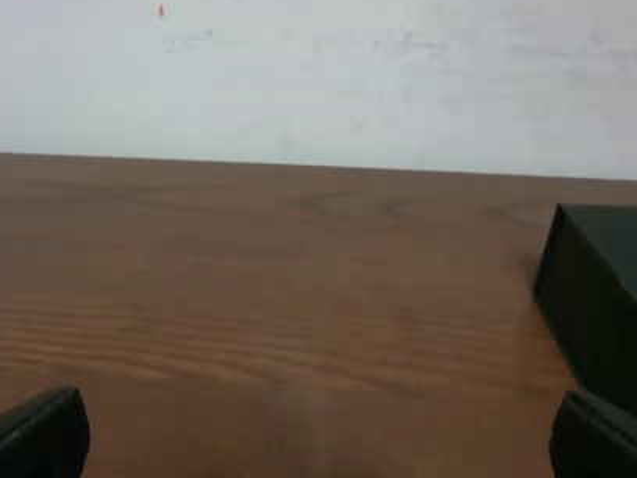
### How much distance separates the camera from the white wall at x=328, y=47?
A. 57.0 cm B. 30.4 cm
A

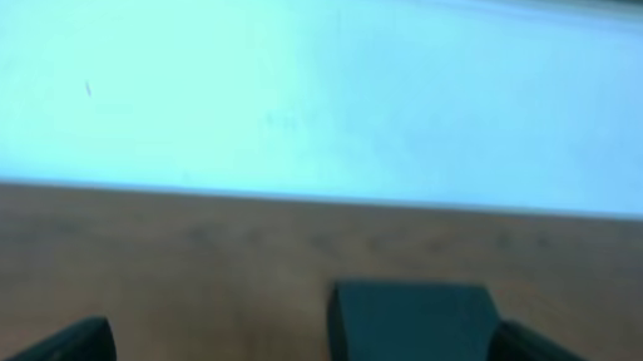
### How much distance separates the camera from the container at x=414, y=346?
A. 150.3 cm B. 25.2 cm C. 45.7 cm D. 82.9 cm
C

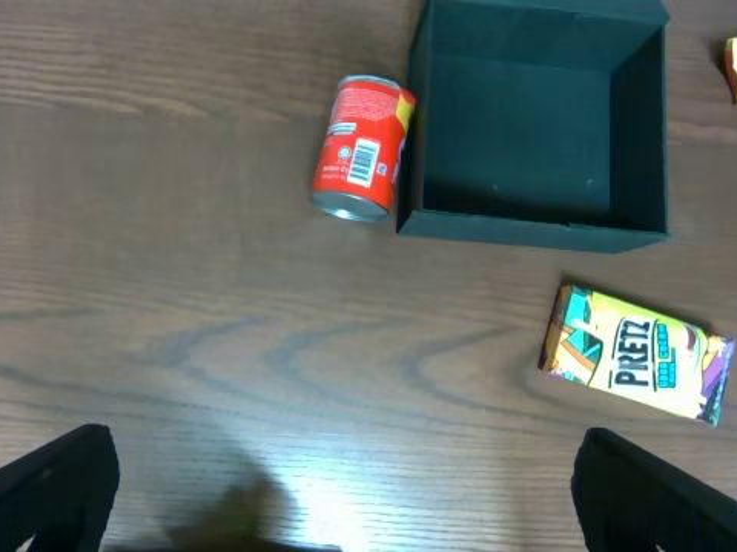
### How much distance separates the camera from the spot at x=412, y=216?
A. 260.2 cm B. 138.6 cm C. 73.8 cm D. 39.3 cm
D

